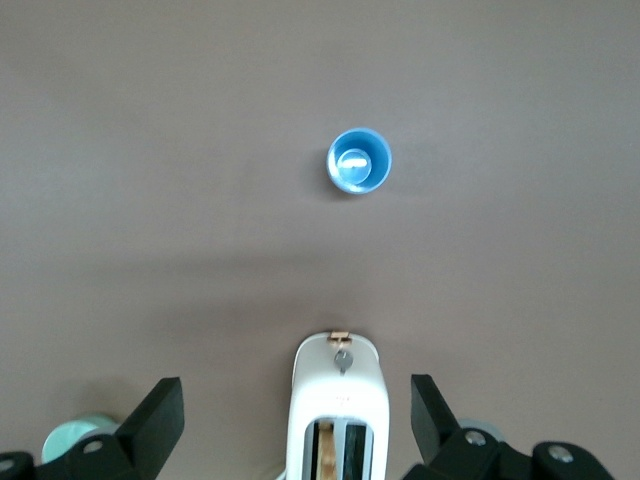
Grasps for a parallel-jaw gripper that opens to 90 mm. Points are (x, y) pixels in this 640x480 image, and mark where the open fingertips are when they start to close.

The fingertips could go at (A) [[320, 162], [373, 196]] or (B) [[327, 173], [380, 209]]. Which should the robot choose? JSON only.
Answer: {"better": "A", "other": "finger_hits_object"}

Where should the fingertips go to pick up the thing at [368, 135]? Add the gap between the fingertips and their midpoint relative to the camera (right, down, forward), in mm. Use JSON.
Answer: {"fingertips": [[324, 150], [389, 143]], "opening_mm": 90, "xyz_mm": [48, -131, 536]}

